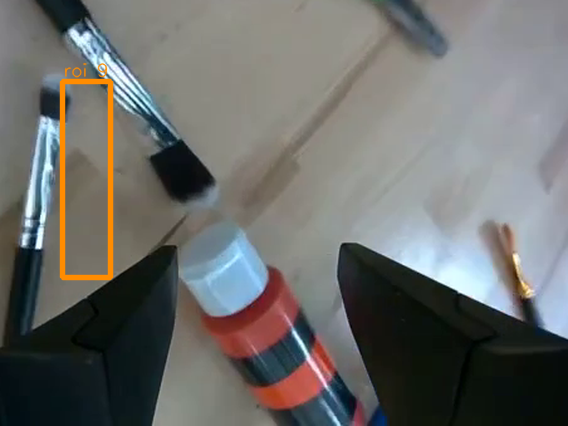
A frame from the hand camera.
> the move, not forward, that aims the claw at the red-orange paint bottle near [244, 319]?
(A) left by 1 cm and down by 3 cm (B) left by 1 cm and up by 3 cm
A
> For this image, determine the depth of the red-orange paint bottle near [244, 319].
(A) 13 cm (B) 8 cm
A
